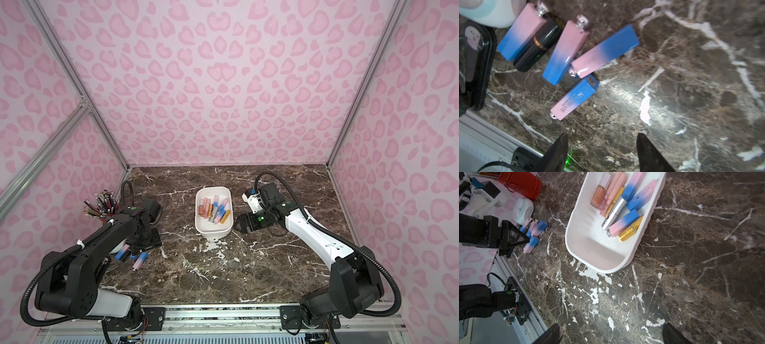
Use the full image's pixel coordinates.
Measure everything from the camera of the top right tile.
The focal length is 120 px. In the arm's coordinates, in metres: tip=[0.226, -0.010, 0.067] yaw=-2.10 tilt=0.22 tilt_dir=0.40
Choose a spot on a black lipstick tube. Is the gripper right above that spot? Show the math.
Black lipstick tube: at (539, 45)
Where the gripper would land: (610, 98)
Error right in the image ≈ -0.075 m
Error up in the image ≈ 0.065 m
Image right, in the arm's axes = (cos(yaw), sin(yaw)) = (cos(-2.10), sin(-2.10)) = (-0.505, -0.863)
Image up, in the arm's axes = (-sin(yaw), cos(yaw)) = (0.863, -0.505)
Move = error right × image right + error up × image up = -0.075 × (-0.505, -0.863) + 0.065 × (0.863, -0.505) = (0.094, 0.032) m
New position = tip + move = (0.226, -0.010) + (0.094, 0.032) = (0.320, 0.022) m
Distance to move = √(0.094² + 0.032²) = 0.099 m
Lined up (within 0.02 m)? 0.099 ≥ 0.02, so no
